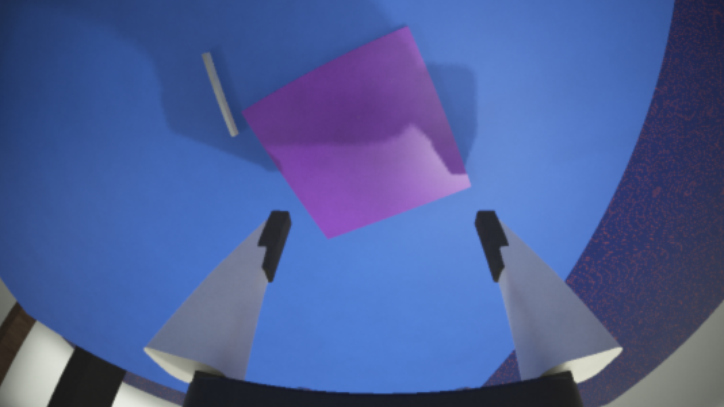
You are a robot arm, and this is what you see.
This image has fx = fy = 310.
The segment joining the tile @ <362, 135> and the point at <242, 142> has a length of 0.061m.
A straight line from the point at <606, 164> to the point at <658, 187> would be 1.500m long.
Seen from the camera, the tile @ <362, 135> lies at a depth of 0.139m.
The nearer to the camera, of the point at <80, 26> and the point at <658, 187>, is the point at <80, 26>.
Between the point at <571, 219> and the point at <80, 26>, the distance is 0.326m.
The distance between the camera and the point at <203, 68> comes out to 0.125m.
